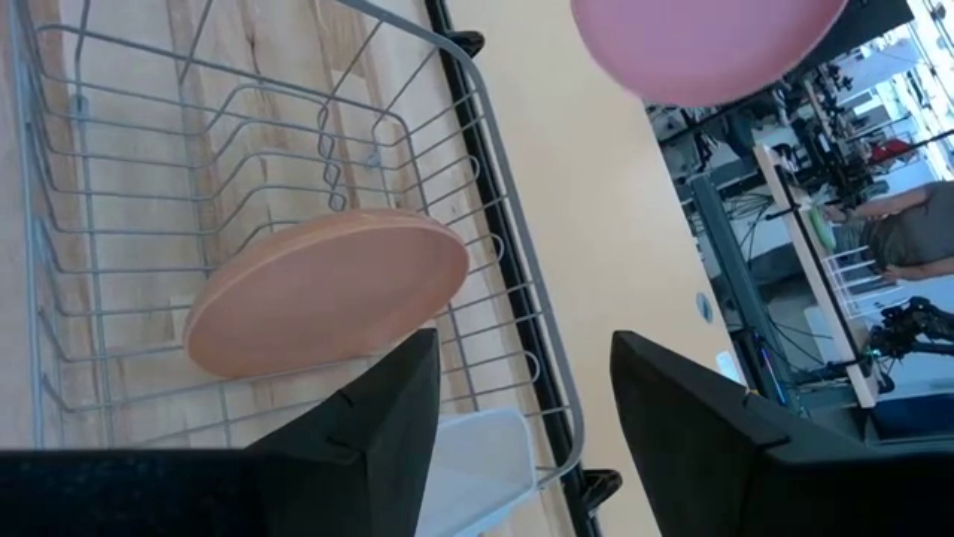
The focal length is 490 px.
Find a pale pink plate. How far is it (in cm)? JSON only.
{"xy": [330, 290], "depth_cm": 30.6}
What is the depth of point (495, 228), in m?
0.609
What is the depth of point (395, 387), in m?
0.075
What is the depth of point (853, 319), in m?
2.127
